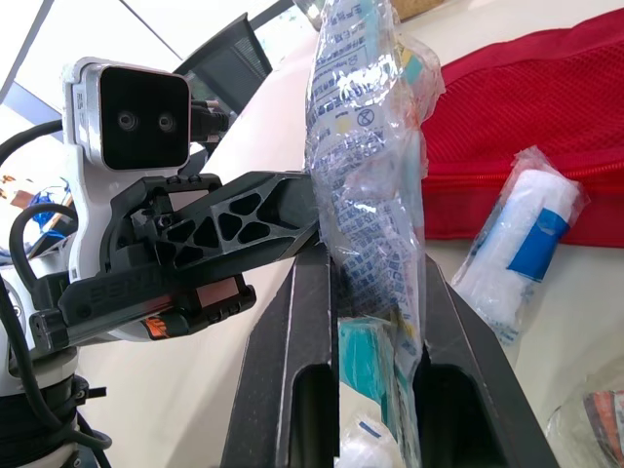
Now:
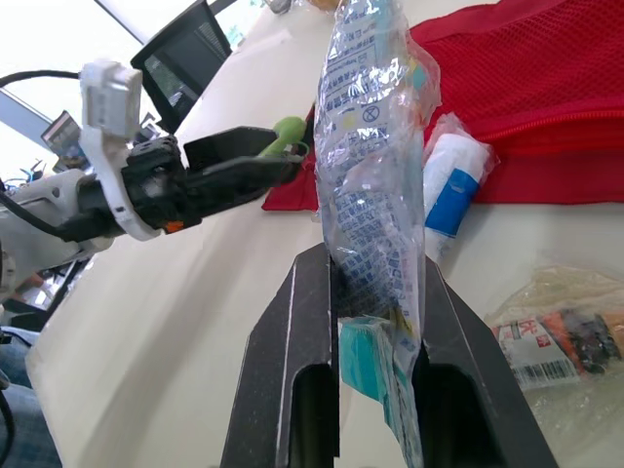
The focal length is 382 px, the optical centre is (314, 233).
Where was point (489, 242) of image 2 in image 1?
[581, 288]
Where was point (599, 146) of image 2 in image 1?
out of view
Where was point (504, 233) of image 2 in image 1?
[599, 279]
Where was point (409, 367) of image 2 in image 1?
on the gripper
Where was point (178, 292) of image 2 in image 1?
hidden
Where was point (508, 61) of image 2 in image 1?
[592, 91]
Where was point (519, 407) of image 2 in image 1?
on the gripper
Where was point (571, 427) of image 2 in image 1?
out of view
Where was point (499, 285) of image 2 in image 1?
[598, 338]
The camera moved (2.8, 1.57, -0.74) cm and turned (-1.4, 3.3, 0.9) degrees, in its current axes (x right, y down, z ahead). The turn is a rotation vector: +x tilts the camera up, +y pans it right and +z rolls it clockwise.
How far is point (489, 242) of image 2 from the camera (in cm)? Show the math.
In image 1: (581, 288)
Lens distortion: small
Corrected for the turn = (581, 288) rotated by (1.4, -3.3, -0.9) degrees = (549, 273)
Shift in x = 549 - 489 = 60 px
Pixels from centre = 549 - 314 = 235 px
Depth = (focal length × move right - pixels from centre × move ahead) / shift = (382 × 2.8 - 235 × (-0.74)) / 60 = (1069.6 - (-173.9)) / 60 = 1243.5 / 60 = 20.7 cm
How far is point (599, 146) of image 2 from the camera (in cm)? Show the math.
In image 1: out of view, so can't triangulate
Depth ≈ 17.8 cm
